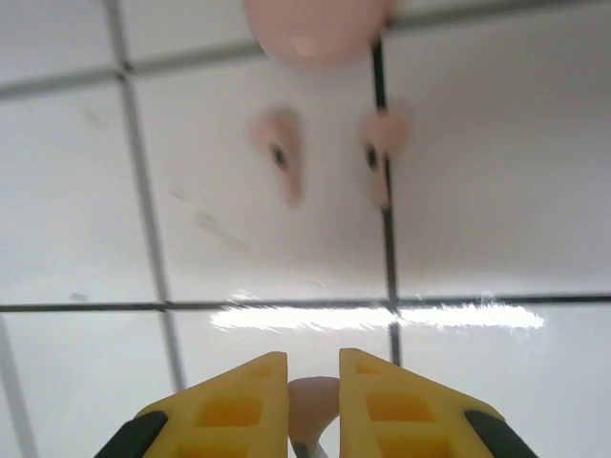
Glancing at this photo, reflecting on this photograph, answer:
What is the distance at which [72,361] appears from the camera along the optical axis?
0.187 m

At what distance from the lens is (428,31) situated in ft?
0.411

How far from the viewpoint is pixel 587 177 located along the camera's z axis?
12.5 centimetres

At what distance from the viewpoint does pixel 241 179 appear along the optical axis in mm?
149

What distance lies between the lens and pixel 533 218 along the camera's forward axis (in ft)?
0.428

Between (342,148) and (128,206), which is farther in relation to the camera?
(128,206)

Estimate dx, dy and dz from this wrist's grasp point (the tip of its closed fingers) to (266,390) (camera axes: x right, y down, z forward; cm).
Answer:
(-0.9, -0.5, -2.2)

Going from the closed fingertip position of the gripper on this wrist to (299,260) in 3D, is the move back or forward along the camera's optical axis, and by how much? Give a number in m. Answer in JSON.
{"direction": "forward", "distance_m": 0.058}

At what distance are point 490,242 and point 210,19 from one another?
0.431 ft

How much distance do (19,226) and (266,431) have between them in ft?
0.585

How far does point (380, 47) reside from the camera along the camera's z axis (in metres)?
0.129

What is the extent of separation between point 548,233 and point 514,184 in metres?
0.021

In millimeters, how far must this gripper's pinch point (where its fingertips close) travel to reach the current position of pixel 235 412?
27

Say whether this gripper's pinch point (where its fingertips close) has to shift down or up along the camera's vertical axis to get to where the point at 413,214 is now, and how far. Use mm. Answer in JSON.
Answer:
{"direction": "up", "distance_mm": 41}

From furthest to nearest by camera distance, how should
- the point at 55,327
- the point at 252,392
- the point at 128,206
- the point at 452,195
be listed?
the point at 55,327
the point at 128,206
the point at 452,195
the point at 252,392

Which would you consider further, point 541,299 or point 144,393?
point 144,393

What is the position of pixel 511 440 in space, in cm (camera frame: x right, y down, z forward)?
(3.0, 3.0, 5.5)

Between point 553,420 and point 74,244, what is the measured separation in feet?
0.702

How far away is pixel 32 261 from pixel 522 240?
213 mm

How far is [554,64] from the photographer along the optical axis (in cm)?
12.0

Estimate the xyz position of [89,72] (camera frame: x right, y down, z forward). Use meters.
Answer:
(-0.089, -0.066, 0.153)

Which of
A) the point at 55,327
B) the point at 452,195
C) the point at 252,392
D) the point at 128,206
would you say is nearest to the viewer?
the point at 252,392

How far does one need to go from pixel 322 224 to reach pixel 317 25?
6.9 centimetres

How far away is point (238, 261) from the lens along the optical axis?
15.7cm

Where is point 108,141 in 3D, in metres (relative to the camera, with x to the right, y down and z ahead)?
(-0.083, -0.038, 0.158)

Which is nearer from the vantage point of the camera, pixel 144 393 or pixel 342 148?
pixel 342 148

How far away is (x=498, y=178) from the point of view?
5.13 inches
